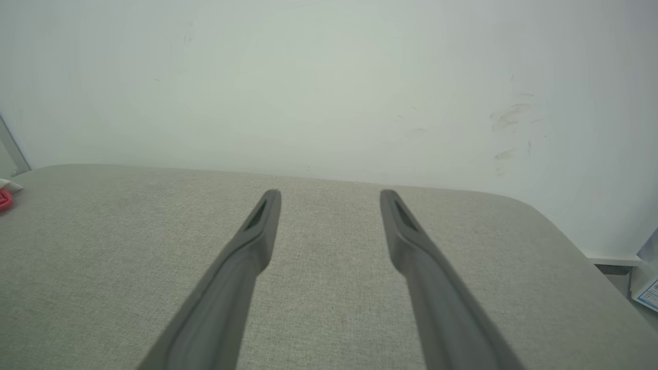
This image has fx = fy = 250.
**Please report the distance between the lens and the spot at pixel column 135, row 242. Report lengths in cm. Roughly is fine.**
~32 cm

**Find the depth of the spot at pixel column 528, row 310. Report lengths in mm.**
~259 mm

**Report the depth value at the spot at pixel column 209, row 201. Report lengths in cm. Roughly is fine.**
~41 cm

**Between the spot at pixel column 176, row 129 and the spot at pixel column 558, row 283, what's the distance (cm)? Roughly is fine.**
~83 cm

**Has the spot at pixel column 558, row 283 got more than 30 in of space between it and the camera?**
no

